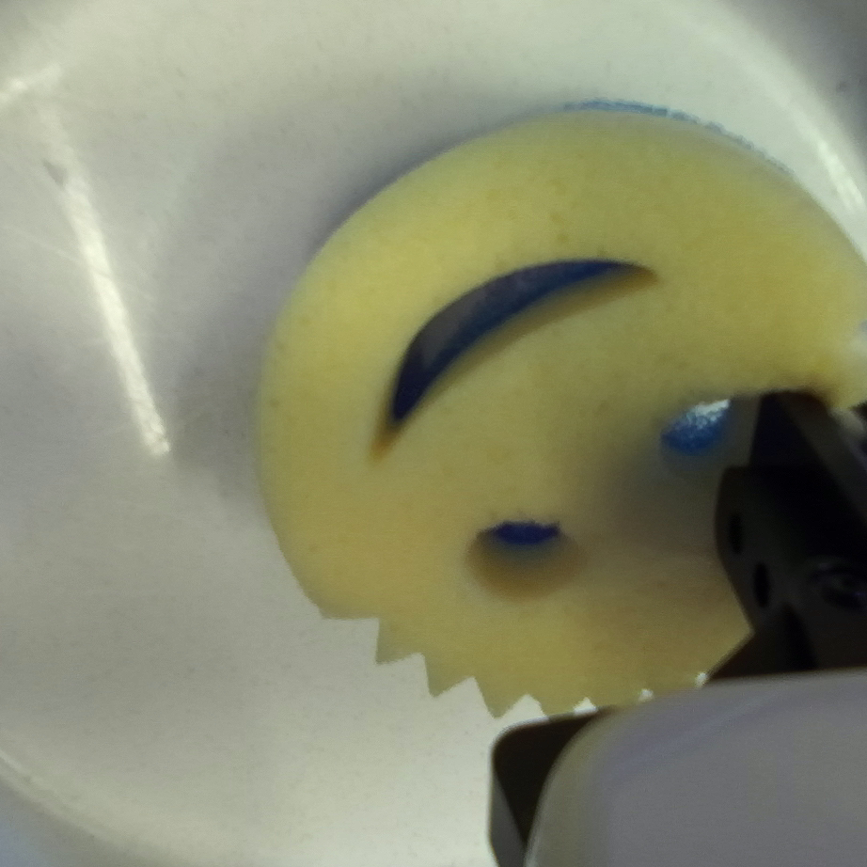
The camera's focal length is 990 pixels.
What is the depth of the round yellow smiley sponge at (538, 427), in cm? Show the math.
True size ≈ 9.5 cm
Edge pixels: (405, 656), (709, 135)
Size in the image = sqrt((709 - 405)^2 + (656 - 135)^2) = 603 px
Distance from the camera = focal length * true size / size in the image = 990 * 9.5 / 603 = 15.6 cm
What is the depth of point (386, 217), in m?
0.141
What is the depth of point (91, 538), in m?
0.207
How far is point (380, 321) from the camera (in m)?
0.146
